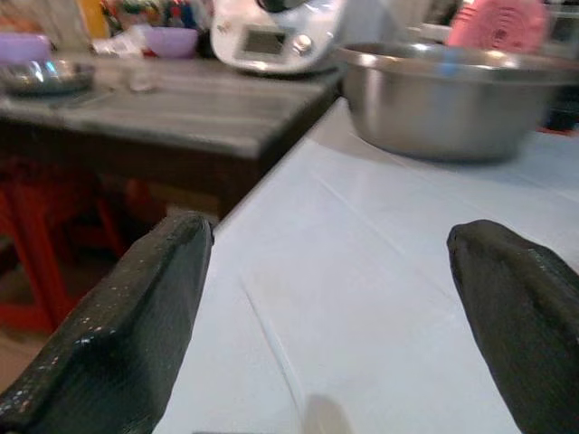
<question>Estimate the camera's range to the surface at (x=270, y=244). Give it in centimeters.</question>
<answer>Around 25.8 cm.</answer>
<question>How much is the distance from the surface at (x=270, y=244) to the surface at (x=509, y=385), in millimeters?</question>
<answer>Best guess: 193 mm.</answer>
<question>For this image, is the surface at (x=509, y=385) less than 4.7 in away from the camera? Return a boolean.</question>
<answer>True</answer>
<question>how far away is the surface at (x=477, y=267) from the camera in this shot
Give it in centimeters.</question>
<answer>8.7 cm or so.</answer>
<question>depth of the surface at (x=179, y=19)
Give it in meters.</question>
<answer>It's about 1.024 m away.</answer>
